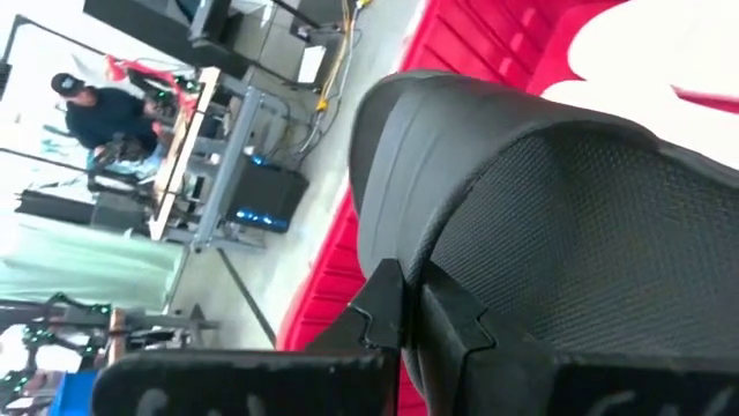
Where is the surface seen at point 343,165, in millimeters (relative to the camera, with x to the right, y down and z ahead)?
(-204, -320, 2611)

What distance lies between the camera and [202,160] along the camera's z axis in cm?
347.0

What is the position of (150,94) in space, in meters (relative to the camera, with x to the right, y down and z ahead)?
(-1.740, -0.921, 2.901)

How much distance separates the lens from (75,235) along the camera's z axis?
418.9 centimetres

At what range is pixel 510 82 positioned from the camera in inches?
18.91

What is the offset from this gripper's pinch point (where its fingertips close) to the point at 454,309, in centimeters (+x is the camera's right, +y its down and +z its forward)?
(0.6, 0.0, -3.7)

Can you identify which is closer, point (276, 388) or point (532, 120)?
point (276, 388)

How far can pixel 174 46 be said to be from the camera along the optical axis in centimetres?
328.1

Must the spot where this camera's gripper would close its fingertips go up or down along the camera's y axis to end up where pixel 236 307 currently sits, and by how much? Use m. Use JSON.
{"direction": "down", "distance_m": 0.819}

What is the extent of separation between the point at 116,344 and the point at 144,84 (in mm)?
1998

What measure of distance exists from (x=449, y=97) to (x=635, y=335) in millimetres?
103

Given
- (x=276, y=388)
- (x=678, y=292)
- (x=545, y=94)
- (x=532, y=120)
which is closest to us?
(x=276, y=388)

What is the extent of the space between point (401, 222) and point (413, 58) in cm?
31.9

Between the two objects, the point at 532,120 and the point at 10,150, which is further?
the point at 10,150

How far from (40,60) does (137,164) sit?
101.3 centimetres

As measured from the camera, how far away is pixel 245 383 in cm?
3.5

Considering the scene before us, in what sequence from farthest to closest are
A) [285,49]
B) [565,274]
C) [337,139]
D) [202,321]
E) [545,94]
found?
1. [285,49]
2. [202,321]
3. [337,139]
4. [545,94]
5. [565,274]

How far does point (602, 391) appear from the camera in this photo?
0.035m

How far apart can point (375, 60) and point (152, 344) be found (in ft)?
9.608

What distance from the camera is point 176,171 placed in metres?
2.655

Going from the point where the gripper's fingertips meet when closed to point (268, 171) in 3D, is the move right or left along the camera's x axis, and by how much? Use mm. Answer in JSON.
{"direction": "left", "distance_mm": 782}

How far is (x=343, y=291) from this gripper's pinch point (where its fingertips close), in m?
0.340

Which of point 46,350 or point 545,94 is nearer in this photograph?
point 545,94

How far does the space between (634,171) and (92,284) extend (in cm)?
539.5

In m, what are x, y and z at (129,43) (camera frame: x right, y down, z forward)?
(-2.092, -1.449, 3.182)

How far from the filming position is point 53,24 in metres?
2.937

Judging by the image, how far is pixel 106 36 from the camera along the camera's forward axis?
10.178ft
